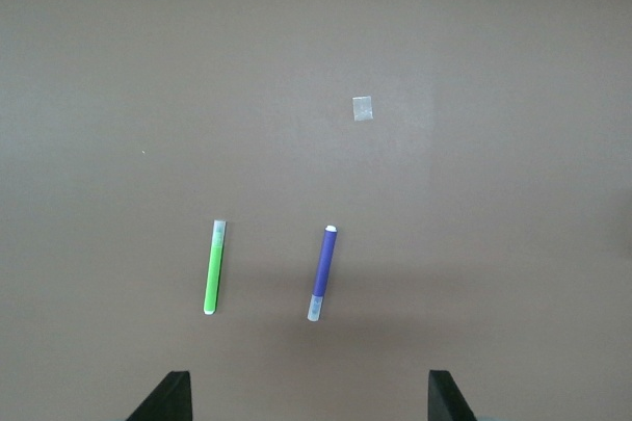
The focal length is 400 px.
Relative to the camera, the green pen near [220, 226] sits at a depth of 550 mm.
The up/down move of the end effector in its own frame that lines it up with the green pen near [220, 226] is 31 mm up.
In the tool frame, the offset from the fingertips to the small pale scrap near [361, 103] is 43 mm right, 192 mm up and 379 mm forward.
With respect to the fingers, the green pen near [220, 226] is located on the left.
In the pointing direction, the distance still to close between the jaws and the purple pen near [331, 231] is 376 mm.
